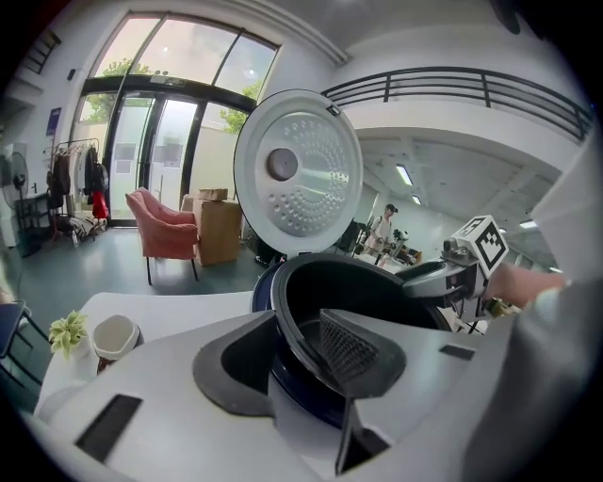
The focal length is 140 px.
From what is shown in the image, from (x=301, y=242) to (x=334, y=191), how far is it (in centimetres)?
12.5

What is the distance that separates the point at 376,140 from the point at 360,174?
311.4 cm

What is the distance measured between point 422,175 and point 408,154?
1300 millimetres

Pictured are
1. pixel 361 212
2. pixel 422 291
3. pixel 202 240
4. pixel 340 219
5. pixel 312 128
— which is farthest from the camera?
pixel 361 212

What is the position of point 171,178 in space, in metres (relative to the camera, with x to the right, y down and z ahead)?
(-2.191, -1.098, 1.890)

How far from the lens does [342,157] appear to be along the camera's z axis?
24.5 cm

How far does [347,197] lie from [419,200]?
20.134 ft

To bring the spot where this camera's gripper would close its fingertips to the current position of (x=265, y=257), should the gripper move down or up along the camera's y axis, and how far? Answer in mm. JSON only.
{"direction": "down", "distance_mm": 190}

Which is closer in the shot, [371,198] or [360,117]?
[360,117]

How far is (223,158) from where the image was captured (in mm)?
2284

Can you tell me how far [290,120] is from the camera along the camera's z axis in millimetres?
163

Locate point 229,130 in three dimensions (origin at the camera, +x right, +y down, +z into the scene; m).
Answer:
(-1.262, -2.072, 2.111)

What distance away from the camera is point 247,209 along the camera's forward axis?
0.535 ft

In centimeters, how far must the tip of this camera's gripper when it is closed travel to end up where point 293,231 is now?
14.1

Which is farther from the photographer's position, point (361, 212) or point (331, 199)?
point (361, 212)

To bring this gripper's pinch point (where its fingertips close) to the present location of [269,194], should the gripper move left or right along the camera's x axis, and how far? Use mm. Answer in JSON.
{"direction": "left", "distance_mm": 45}

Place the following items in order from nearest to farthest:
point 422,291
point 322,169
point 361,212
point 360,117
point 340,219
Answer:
point 422,291
point 322,169
point 340,219
point 360,117
point 361,212

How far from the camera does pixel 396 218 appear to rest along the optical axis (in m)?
5.32

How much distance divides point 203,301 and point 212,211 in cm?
139.1

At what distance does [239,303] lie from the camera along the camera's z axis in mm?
374

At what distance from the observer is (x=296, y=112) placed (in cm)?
16.0

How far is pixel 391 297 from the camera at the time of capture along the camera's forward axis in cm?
19.0

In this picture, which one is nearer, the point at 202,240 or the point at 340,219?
the point at 340,219

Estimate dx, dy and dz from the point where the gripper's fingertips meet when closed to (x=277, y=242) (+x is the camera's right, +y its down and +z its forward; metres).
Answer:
(-0.036, -0.051, 0.096)

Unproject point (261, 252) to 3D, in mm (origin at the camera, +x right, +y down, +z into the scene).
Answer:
(-531, 181, 2083)

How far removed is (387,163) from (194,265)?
452.1 cm

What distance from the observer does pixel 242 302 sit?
38.3cm
